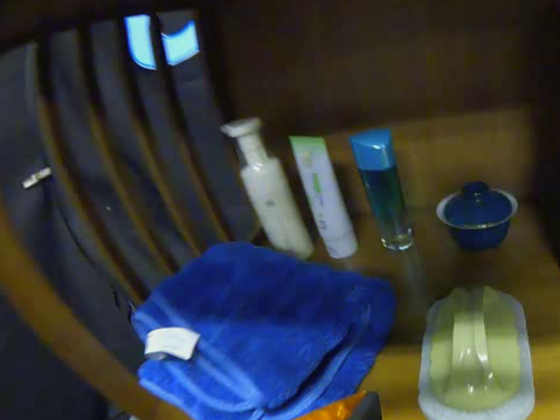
The camera is separated from the white-and-green tube seen at 324,194 by 0.37 m.
Looking through the camera, the folded blue towel seen at 260,335 is about 0.25 m away.
The distance between the lens and the white pump bottle seen at 265,188 is 0.39 m.
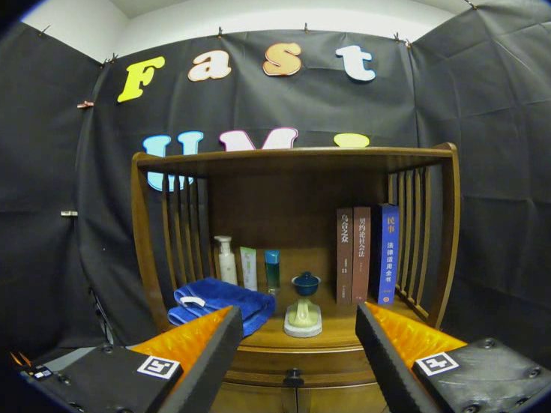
The camera is separated from the pale stand seen at 304,301 by 0.46 m.
Looking through the camera, the countertop seen at 330,336 is about 0.40 m away.
The distance between the lens and the surface at 486,234 is 0.63 m.
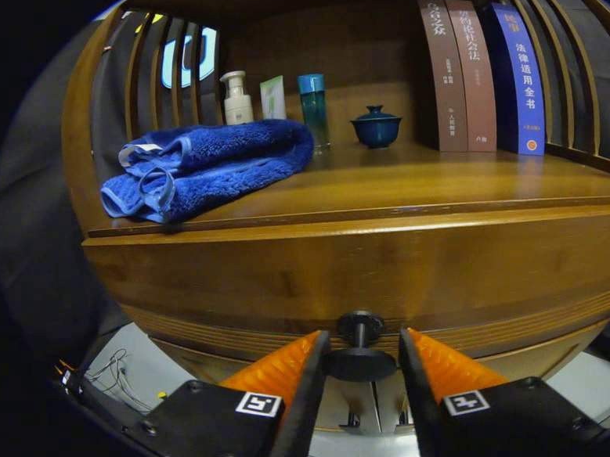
The camera is separated from the single dark round knob seen at 359,352 by 0.10 m.
Looking through the camera, the surface at 492,173 is about 0.15 m away.
The distance between the lens and the surface at 504,260 is 0.09 m.
